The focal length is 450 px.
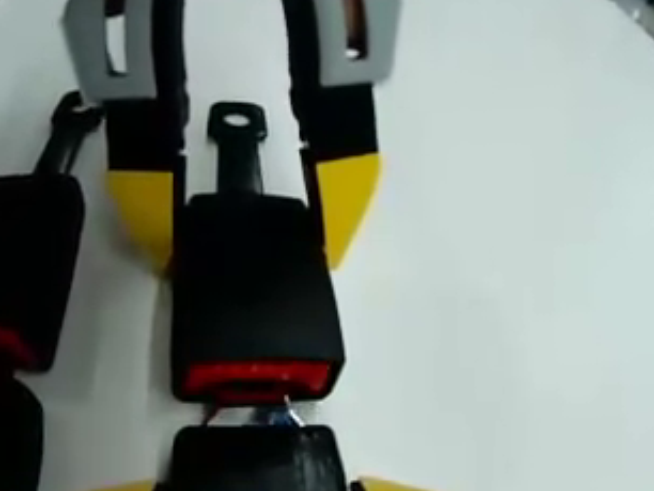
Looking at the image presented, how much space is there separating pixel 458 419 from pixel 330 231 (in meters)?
0.085

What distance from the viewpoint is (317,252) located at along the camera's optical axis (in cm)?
15.1

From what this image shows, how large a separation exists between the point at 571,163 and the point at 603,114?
0.136 metres

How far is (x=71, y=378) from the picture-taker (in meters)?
0.130

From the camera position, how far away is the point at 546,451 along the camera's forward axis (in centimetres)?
15.8

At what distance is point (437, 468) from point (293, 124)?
0.177m

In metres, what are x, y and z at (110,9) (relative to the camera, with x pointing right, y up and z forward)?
(-0.057, 0.069, 0.104)

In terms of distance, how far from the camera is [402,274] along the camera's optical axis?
0.191 meters

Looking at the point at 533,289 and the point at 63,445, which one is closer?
the point at 63,445

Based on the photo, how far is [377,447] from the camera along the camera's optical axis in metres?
0.144

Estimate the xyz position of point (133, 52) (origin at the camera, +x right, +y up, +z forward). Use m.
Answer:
(-0.051, 0.055, 0.110)

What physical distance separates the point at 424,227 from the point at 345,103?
3.82 inches

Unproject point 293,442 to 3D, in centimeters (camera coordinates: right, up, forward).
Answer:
(-0.8, -5.4, 11.5)

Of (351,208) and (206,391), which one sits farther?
(351,208)

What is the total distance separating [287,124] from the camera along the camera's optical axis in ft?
0.762

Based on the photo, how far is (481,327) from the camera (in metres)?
0.185

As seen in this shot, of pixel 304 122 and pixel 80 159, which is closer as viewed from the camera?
pixel 304 122

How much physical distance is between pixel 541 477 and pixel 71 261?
199mm

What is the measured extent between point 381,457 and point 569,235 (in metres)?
0.175

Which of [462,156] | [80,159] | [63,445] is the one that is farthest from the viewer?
[462,156]

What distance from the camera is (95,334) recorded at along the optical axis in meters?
0.142

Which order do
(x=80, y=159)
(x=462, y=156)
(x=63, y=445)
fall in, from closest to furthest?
(x=63, y=445)
(x=80, y=159)
(x=462, y=156)

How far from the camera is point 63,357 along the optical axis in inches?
5.26
